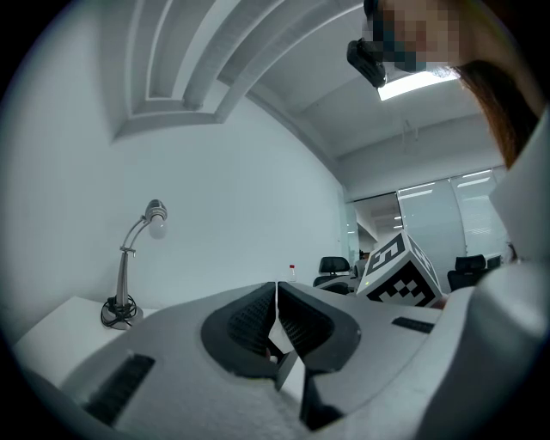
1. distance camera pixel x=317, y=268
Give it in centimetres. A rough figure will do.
123cm
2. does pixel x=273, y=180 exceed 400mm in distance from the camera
yes
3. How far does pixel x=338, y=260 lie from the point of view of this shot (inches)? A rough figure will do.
52in
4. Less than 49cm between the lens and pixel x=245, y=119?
no
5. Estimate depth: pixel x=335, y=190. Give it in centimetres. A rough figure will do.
192cm
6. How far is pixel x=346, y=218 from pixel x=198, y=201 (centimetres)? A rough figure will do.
214cm
